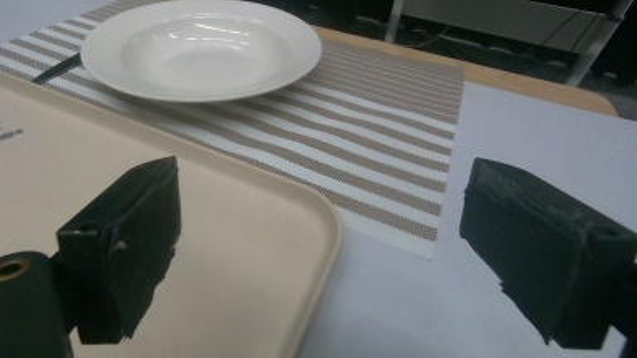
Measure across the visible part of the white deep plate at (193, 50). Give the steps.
Physical span ≈ 20.6 cm
Edges: (82, 51), (320, 51)
Span in pixels = 320 - 82 = 238 px
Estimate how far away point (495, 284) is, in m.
0.20
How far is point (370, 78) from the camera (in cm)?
36.6
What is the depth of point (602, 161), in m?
0.29
